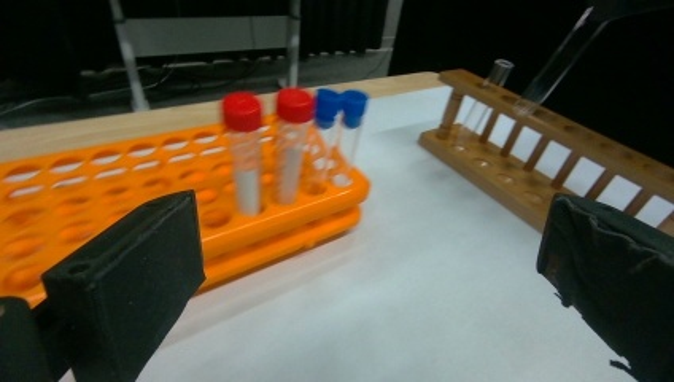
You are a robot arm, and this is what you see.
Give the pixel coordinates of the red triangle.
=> Not visible.
Estimate depth: the spot at [53, 115]. Roughly is fine. Don't use digits.
=> One hundred forty-six centimetres.
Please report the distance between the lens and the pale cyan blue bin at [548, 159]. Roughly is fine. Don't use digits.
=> Not in this picture.
Can you tell how far the wooden rack at [549, 180] is from the camera? Roughly is fine. Don't use digits.
=> Thirty-four centimetres.
